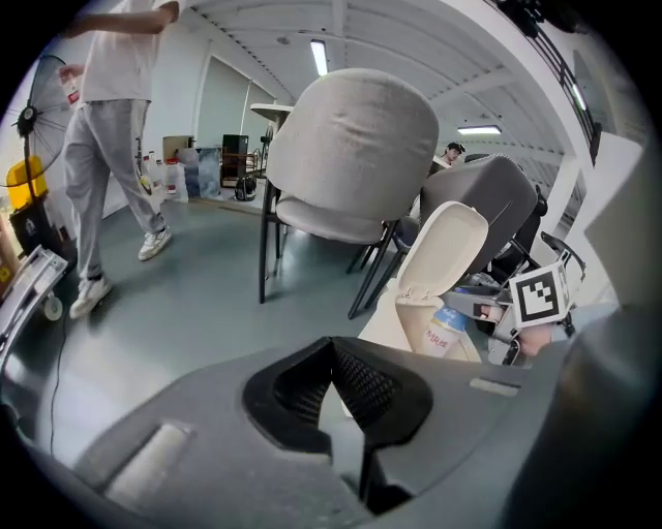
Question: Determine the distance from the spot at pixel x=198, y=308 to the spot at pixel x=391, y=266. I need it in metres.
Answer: 0.881 m

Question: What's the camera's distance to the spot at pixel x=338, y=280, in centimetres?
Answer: 94.1 cm

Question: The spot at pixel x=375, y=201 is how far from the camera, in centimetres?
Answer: 32.1 cm

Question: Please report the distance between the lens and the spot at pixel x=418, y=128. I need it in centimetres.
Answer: 19.6 cm

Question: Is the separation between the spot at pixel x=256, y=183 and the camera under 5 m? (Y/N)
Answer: Y

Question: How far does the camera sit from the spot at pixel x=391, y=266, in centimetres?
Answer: 63.8 cm

